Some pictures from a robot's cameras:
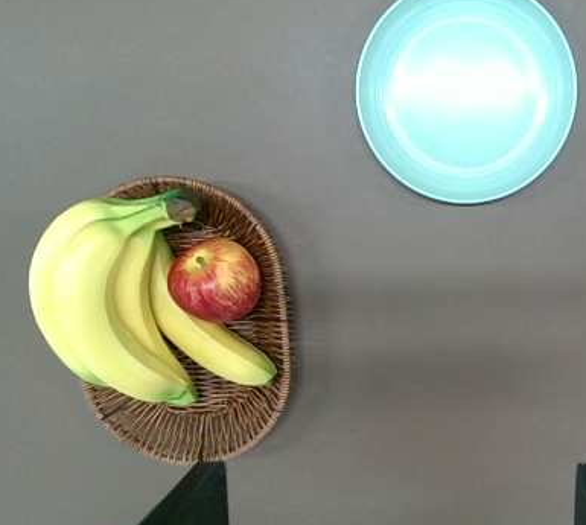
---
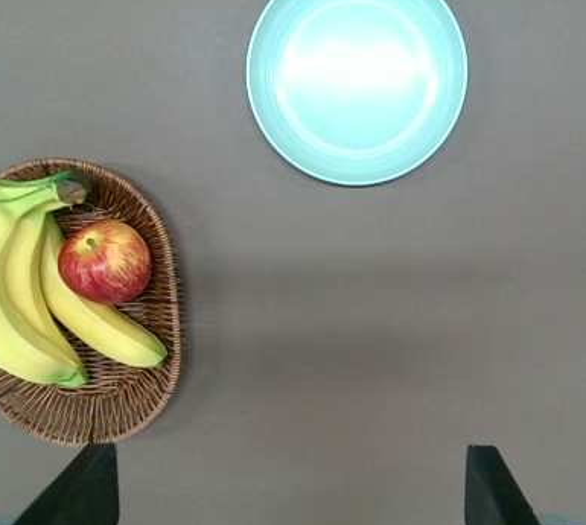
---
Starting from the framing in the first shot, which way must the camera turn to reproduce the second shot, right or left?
right
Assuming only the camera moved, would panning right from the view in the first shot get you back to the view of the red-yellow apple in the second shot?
yes
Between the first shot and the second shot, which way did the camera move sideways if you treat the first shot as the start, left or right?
right
